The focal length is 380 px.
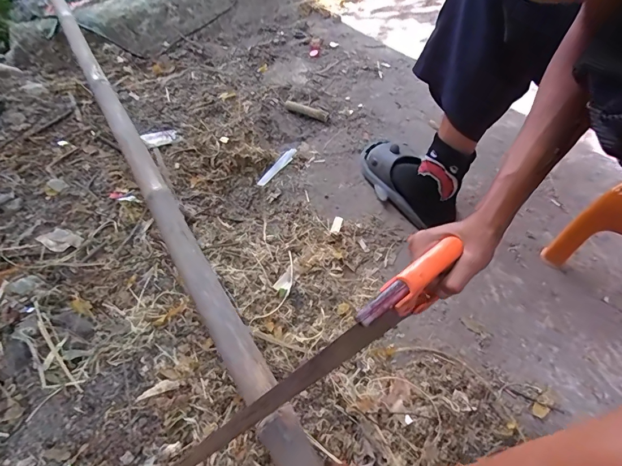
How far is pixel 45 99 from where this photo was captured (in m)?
1.088

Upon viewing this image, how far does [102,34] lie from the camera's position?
1.341 meters

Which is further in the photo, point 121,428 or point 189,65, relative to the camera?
point 189,65

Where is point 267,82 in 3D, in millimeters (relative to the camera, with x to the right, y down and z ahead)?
(-146, -501, 1267)

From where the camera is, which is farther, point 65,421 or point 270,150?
point 270,150

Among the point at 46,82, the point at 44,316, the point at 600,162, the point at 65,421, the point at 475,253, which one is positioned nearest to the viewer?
the point at 475,253

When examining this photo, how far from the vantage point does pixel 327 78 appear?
125.7 cm

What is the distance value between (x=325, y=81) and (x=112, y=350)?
100.8cm

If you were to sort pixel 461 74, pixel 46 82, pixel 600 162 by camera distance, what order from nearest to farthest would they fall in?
pixel 461 74, pixel 600 162, pixel 46 82

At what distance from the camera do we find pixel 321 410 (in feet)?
1.870

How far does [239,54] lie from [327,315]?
1123 mm

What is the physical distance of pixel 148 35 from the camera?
1405 mm

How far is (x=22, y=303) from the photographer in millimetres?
619

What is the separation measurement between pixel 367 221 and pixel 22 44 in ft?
4.212

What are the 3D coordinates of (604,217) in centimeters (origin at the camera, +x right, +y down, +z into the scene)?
(46.1, -2.4, 60.0)

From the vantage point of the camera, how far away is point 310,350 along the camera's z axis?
641 mm

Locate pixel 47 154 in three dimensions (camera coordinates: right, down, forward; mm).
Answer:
(-627, -187, 909)

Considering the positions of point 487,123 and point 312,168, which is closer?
point 487,123

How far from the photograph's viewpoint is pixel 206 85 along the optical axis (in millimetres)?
1249

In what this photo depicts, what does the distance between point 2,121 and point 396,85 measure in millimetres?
1087

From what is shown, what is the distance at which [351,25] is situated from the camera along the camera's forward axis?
1.535 metres

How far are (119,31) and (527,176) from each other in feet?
4.871

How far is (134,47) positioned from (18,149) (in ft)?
2.175
